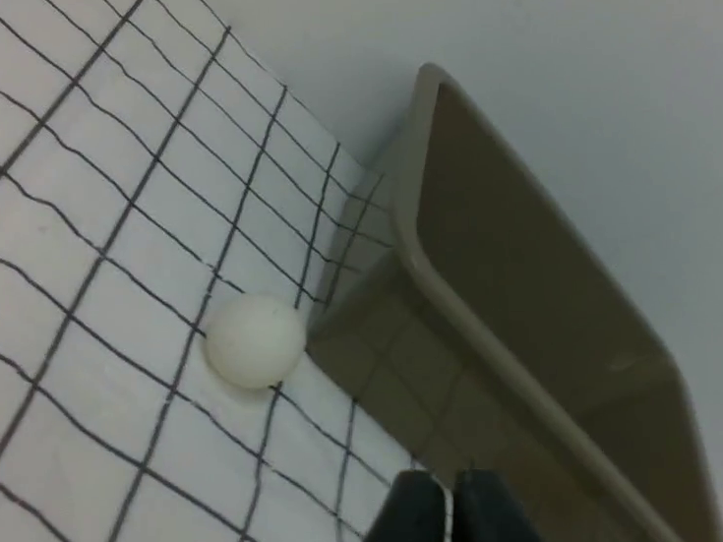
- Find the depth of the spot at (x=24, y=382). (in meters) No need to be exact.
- 0.30 m
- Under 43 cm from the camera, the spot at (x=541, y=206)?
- no
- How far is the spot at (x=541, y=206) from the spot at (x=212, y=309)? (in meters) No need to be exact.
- 0.26 m
